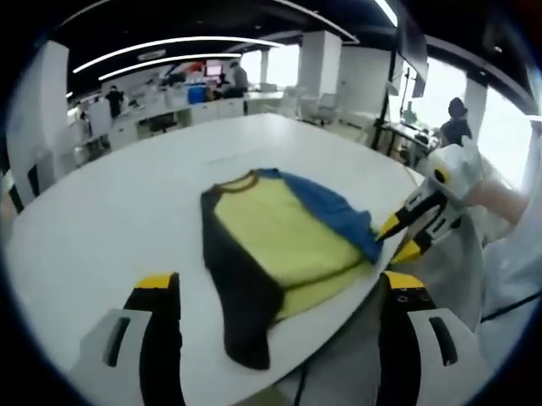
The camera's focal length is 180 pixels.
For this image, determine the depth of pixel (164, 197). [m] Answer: approx. 0.424 meters
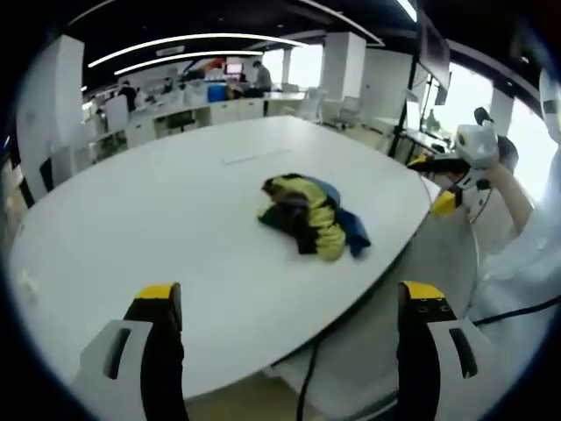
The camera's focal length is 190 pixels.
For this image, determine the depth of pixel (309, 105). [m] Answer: approx. 2.382 meters
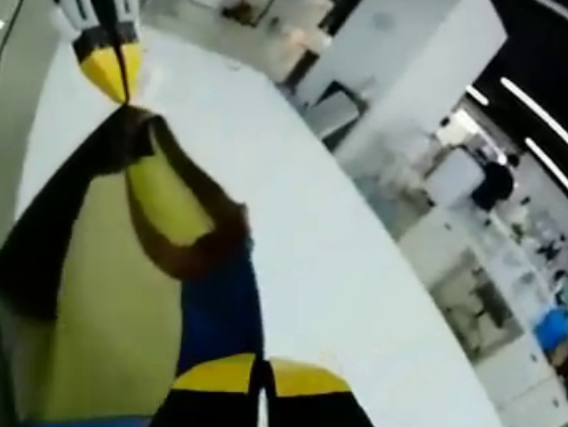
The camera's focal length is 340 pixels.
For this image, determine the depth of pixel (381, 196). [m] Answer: approx. 2.983 meters
